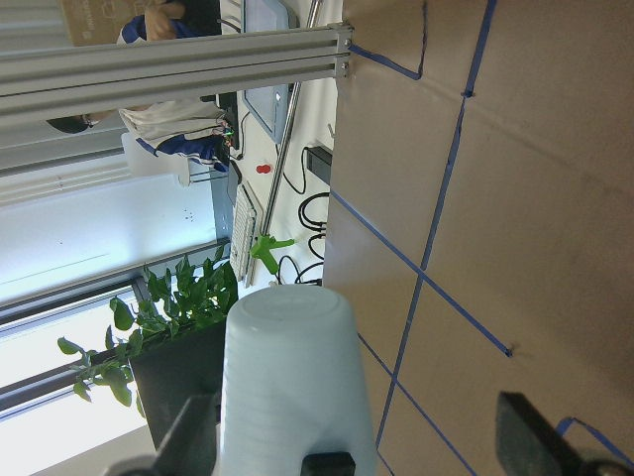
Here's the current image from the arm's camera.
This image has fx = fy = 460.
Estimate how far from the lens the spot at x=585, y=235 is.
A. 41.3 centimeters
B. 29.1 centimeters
A
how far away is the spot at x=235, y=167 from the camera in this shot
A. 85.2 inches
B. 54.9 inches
B
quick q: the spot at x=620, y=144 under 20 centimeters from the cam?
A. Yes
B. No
B
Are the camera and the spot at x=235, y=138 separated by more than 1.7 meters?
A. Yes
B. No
B
